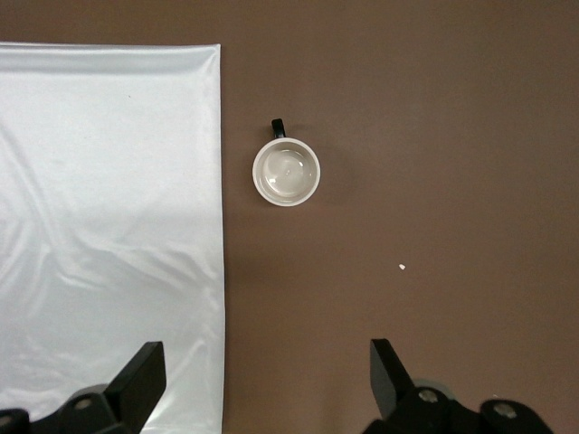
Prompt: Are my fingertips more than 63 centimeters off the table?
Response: No.

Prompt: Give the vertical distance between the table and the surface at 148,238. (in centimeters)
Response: 0.0 centimeters.

